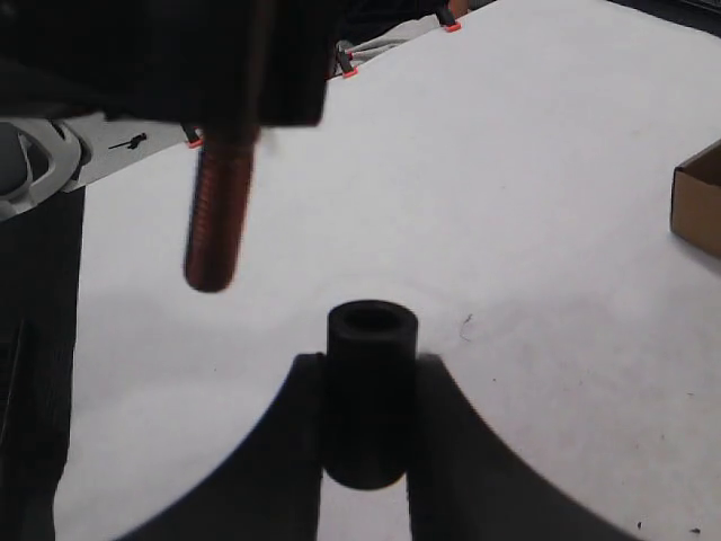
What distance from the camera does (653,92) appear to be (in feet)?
1.50

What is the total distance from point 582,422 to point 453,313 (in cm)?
9.8

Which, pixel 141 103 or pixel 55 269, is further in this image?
pixel 55 269

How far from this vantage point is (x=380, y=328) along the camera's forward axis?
0.377 feet

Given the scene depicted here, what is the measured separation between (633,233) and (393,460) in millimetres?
296

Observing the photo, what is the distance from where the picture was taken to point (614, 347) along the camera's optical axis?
0.987 feet

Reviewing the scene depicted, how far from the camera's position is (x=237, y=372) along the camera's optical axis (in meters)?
0.36

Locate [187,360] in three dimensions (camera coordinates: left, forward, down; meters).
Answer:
(0.122, 0.377, 0.077)

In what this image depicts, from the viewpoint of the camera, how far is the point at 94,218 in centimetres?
55.0

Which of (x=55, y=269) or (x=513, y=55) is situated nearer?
(x=55, y=269)

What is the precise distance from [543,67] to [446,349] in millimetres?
334

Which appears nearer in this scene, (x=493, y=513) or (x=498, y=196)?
(x=493, y=513)

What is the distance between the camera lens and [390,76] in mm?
604

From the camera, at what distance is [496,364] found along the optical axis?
0.31 metres

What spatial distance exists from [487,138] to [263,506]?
17.15 inches

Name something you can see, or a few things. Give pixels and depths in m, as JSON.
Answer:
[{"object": "black sleeve", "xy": [372, 327], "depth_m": 0.116}]

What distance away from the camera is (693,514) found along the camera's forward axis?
0.772 ft

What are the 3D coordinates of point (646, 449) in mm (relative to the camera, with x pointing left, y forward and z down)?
(-130, 260, 94)
